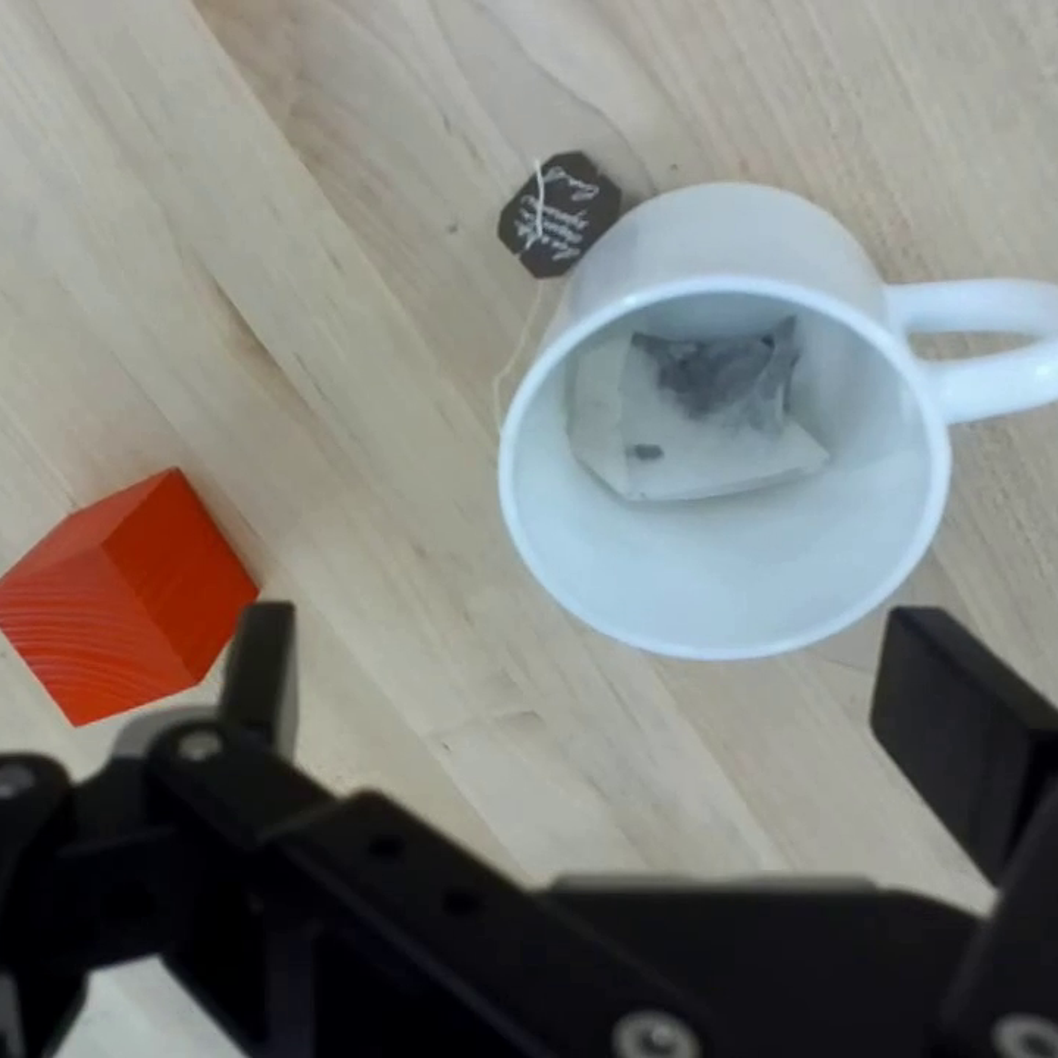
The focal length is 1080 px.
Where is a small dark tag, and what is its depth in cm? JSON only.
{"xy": [548, 232], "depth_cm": 27.0}
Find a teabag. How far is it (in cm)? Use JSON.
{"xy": [685, 431], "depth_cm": 25.1}
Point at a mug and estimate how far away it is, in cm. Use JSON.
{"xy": [738, 575], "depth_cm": 22.7}
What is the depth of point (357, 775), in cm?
38.0
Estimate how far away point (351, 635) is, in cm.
35.1
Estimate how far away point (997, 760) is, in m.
0.130
